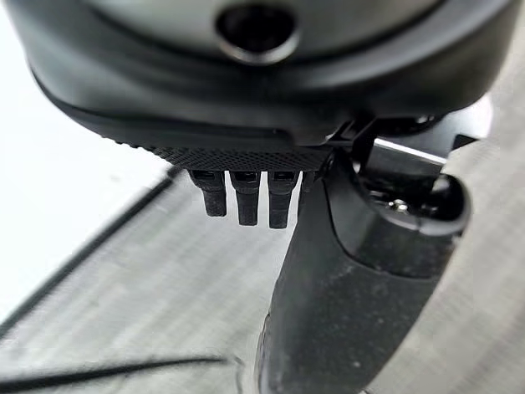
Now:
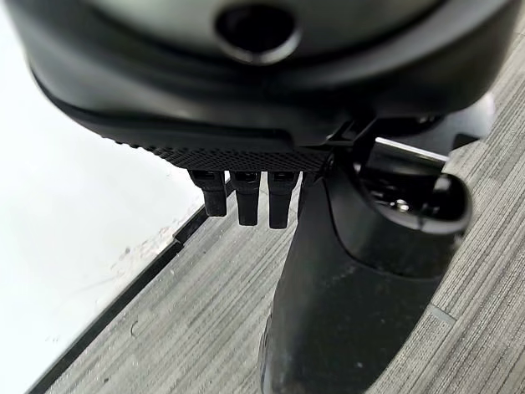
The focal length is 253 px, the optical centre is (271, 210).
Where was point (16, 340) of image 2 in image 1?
[4, 255]
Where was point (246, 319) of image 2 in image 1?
[232, 263]
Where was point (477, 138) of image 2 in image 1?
on the gripper
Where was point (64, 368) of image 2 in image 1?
[53, 289]
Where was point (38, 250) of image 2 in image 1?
[25, 166]
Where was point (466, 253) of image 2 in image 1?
hidden
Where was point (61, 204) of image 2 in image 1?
[49, 119]
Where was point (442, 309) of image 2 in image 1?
hidden
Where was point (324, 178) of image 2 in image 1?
on the gripper
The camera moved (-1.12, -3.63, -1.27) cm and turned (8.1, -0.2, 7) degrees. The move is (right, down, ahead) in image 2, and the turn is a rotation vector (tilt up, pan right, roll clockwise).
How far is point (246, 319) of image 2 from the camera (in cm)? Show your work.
Match in image 1: (232, 263)
Lens distortion: small
With the camera's turn undone = (232, 263) rotated by (-8.1, 0.2, -7) degrees = (241, 306)
Shift in y = 306 - 319 = -13 px
Pixels from centre = 306 - 210 = 96 px
Depth = (focal length * move down - pixels from centre * move ahead) / shift = (253 * (-3.63) - 96 * (-1.27)) / (-13) = (-918.39 - (-121.92)) / (-13) = -796.47 / (-13) = 61.3 cm
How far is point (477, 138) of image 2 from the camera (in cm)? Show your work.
Match in image 1: it moves with the camera, so can't triangulate
Depth by eye ~ 5.7 cm
